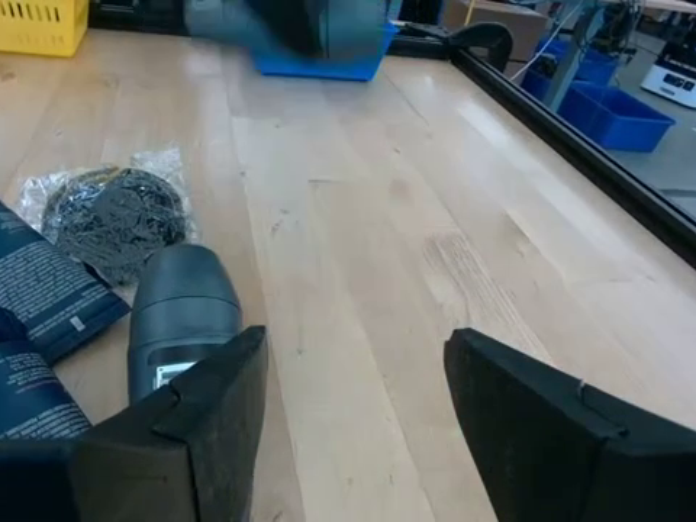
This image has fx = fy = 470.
How far back is point <464, 287> relative to the grey-capped bottle at pixel <180, 326>, as seen by the camera? 117mm
How far are the grey-capped bottle at pixel <180, 326> and point <593, 392> from each other? 133mm
Need to know if point <593, 392> is further from the camera than point <16, 219>. Answer yes or no. No
At what distance from the camera does point <498, 108> appear? 536mm
Estimate the distance between the camera and point <505, 384>. 83mm
Please verify whether the lens is less than 330mm from point <268, 476>. Answer yes or no. Yes
How far off is point <113, 403> from whoever took this picture? 180mm
Say how far point <113, 403> is from point <16, 219>. 103mm
